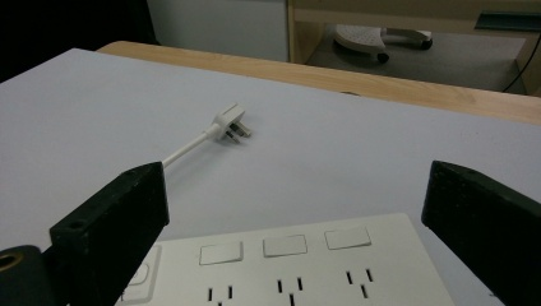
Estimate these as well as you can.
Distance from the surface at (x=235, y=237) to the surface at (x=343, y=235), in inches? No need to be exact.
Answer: My estimate is 3 in.
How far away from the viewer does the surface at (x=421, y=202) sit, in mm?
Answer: Looks like 236 mm.
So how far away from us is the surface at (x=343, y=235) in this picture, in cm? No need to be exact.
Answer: 19 cm from the camera.
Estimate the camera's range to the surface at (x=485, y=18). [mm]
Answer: I'd estimate 1081 mm.
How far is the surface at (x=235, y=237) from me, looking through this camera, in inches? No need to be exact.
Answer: That's 8 in.
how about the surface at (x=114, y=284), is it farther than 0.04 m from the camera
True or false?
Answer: True.
